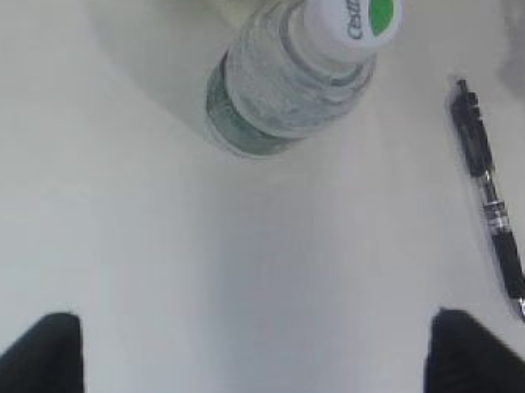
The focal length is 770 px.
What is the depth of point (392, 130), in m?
0.455
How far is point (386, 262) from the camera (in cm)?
44.3
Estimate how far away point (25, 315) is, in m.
0.398
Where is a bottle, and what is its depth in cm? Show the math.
Position in the image: (295, 71)
Opposite edges: (273, 4), (338, 116)
Span in pixels = √((338 - 273)² + (116 - 4)²) = 129 px
True span ≈ 5.4 cm
Depth = focal length × true span / span in pixels = 770 × 5.4 / 129 = 32.2 cm
